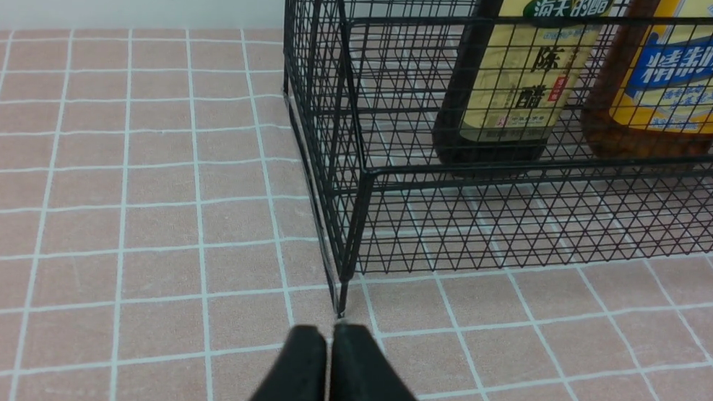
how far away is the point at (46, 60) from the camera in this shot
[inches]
Approximately 20.6 in
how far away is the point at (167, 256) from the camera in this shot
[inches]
Approximately 15.5 in
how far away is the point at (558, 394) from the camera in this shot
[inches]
Approximately 14.2 in
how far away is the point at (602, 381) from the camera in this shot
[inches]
Approximately 14.5 in
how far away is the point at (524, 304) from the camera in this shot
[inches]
Approximately 15.8 in
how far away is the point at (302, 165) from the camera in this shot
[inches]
Approximately 18.5 in
